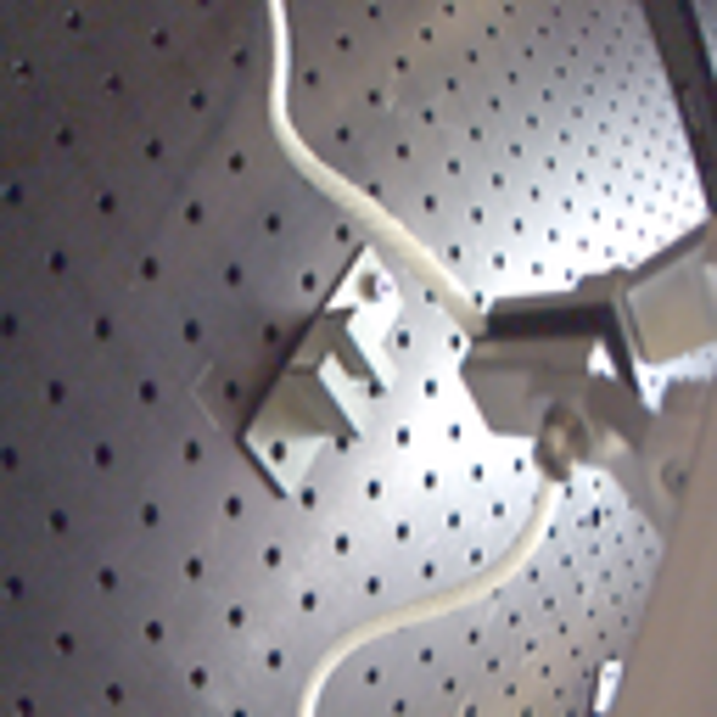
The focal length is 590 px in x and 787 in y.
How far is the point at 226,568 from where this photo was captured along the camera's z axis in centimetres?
22.7

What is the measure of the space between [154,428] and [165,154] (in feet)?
0.257

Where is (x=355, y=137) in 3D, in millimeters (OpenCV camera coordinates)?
(-4, -78, 263)

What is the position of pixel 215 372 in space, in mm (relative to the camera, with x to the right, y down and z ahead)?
(-58, 3, 225)

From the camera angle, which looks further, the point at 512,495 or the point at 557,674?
the point at 557,674

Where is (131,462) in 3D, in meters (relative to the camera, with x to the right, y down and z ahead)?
(-0.086, 0.028, 0.205)

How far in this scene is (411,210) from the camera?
11.10 inches

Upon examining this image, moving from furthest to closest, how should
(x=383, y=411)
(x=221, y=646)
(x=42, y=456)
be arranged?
1. (x=383, y=411)
2. (x=221, y=646)
3. (x=42, y=456)

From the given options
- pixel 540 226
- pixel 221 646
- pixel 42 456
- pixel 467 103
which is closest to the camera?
pixel 42 456

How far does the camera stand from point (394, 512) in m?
0.277

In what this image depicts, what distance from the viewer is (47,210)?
18.5 cm

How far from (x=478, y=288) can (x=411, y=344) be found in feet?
0.173

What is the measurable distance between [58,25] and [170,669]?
0.190 m

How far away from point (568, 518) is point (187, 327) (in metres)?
0.258

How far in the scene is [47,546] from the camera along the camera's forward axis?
0.186m

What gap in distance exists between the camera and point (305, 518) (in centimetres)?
24.8

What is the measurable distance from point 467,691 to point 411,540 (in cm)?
8.6

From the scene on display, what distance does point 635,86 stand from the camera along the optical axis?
16.52 inches

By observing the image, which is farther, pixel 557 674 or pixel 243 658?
pixel 557 674

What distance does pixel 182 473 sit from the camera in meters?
0.216

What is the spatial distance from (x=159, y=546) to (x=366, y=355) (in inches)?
3.88

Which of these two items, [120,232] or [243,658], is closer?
[120,232]

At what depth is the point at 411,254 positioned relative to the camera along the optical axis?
142mm
